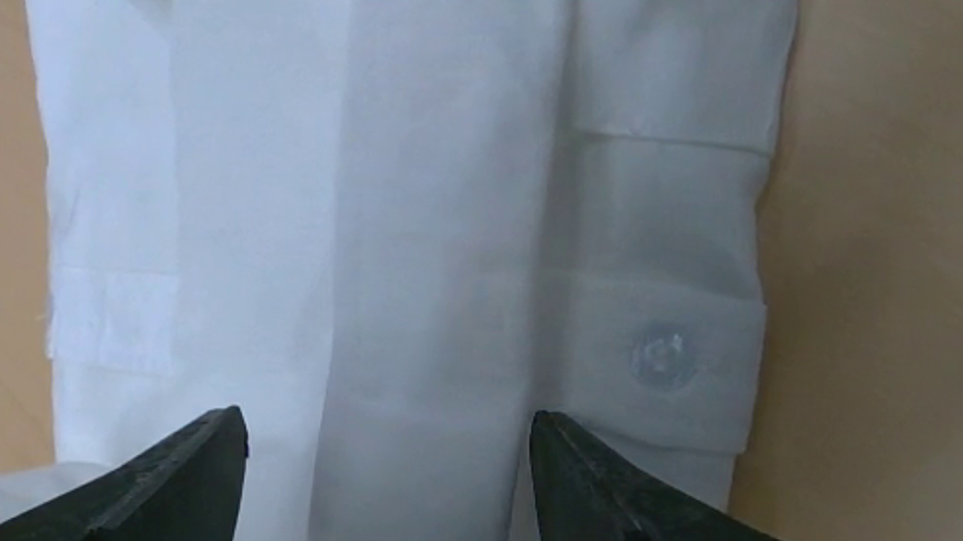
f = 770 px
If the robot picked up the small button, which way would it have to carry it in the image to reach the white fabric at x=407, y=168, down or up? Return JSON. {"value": "up"}
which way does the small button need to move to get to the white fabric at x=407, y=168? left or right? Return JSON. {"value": "left"}
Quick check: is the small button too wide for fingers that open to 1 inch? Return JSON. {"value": false}
